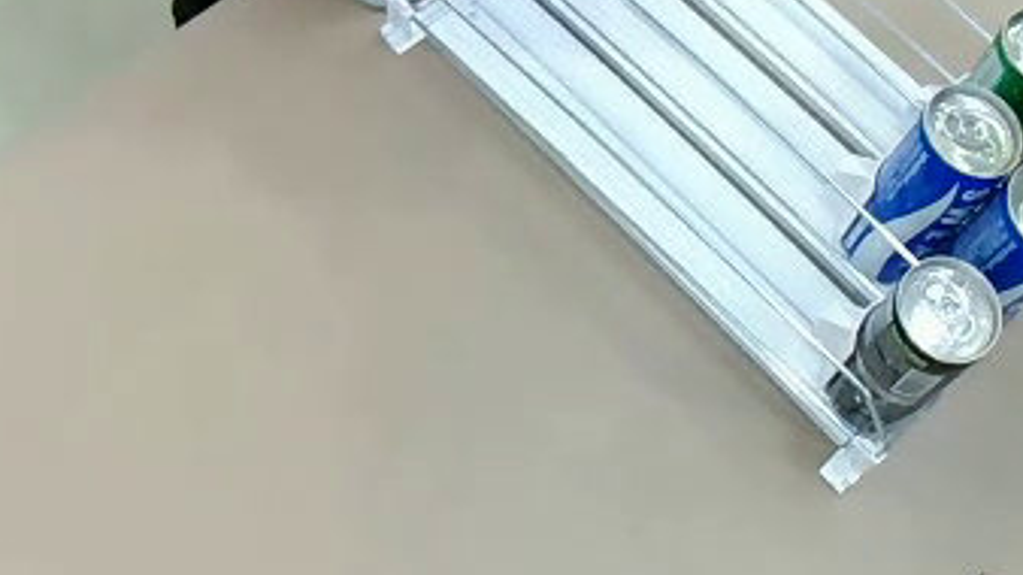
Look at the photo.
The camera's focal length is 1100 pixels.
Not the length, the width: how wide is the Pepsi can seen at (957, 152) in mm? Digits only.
50
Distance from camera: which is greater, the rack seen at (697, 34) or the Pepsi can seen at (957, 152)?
rack
